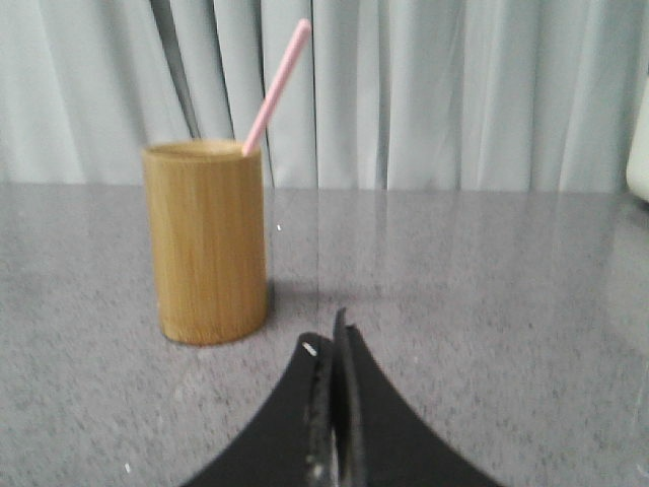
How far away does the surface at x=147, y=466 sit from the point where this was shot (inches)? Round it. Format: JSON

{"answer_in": 10}

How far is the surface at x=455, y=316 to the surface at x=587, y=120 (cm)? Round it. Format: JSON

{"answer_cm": 46}

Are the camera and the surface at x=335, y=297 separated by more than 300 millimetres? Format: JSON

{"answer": true}

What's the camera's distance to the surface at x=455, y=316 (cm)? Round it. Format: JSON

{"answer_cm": 39}

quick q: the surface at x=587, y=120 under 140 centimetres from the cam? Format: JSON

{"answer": true}

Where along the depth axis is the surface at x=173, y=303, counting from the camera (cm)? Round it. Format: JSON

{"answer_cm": 35}

